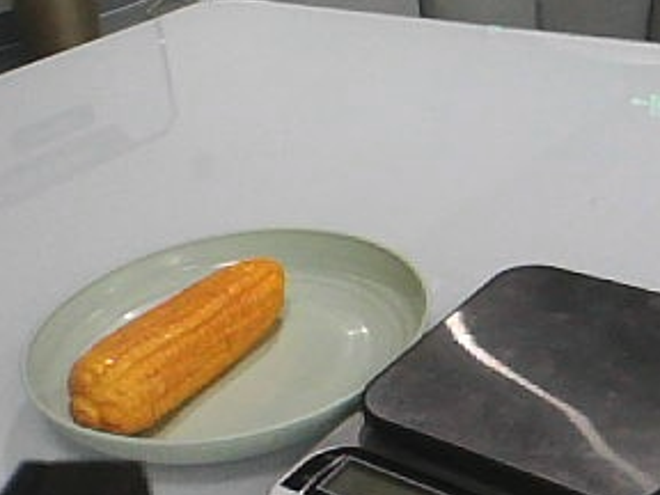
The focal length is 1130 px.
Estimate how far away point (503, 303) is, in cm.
52.6
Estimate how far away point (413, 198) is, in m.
0.731
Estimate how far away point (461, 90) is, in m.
0.907
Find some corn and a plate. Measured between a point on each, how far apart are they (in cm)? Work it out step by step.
Corn: at (163, 356), depth ≈ 51.0 cm
Plate: at (354, 315), depth ≈ 58.7 cm
Gap in the image plane ≈ 8.3 cm
Depth gap = 58.7 − 51.0 = 7.7 cm
Distance = √(gap in the image plane² + depth gap²) = √(8.3² + 7.7²) = 11.3 cm
